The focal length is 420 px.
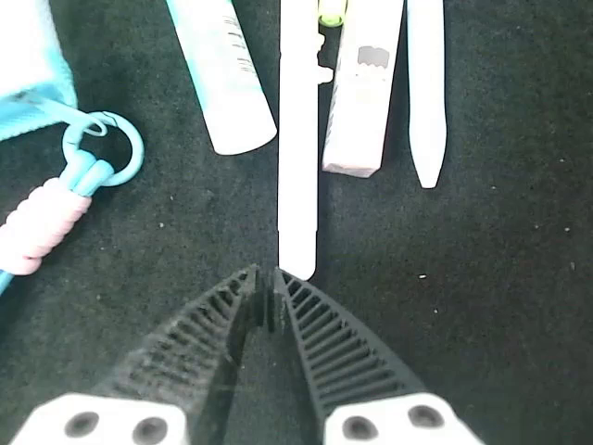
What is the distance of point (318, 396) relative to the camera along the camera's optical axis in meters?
0.084

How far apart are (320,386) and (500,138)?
0.108 meters

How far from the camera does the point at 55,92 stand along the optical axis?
0.136 meters

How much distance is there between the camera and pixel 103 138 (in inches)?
5.85

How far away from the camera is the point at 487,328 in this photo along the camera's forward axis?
14.2 centimetres

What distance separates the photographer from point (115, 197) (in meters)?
0.148

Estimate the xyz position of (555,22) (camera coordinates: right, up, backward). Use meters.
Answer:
(0.091, 0.068, -0.145)

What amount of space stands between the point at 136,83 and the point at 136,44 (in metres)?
0.014

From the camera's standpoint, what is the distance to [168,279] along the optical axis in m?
0.145

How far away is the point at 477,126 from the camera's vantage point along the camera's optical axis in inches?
5.74

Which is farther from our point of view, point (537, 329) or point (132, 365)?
point (537, 329)

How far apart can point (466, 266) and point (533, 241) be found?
24mm

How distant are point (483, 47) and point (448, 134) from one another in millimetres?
32

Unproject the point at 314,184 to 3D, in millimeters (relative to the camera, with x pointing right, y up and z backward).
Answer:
(8, 12, -141)

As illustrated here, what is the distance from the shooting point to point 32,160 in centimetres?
14.9

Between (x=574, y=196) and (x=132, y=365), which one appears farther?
(x=574, y=196)

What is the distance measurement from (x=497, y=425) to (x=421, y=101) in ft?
0.363

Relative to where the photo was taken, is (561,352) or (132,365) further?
(561,352)

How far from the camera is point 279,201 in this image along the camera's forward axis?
142 millimetres

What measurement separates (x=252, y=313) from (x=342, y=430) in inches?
2.18

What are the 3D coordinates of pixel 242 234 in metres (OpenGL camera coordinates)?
(-0.017, -0.005, -0.142)
